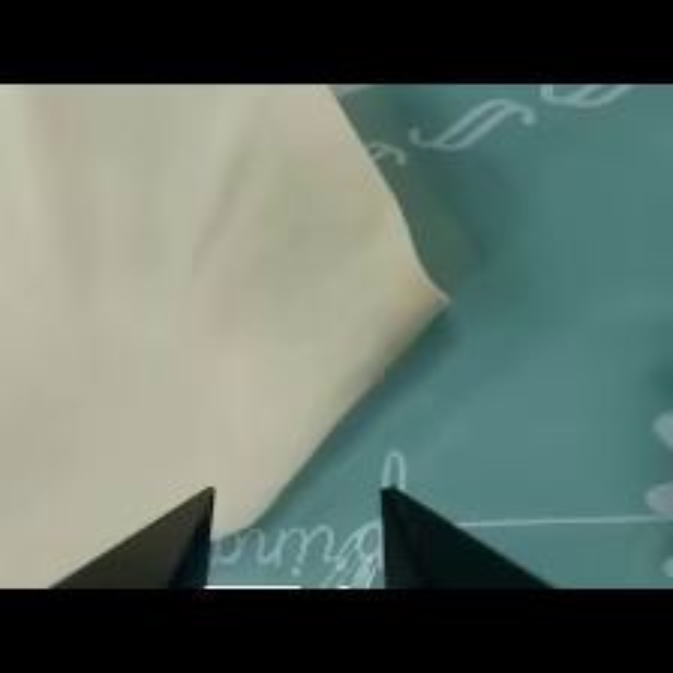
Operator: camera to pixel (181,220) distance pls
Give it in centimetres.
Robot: 23.9 centimetres
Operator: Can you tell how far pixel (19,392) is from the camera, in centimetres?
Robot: 30.9 centimetres
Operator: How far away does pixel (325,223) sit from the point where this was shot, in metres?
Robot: 0.214 metres
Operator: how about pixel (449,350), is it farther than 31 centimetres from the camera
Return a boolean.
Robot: False
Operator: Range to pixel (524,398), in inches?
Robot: 8.0 inches
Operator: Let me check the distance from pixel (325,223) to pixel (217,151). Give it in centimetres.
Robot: 4.4 centimetres
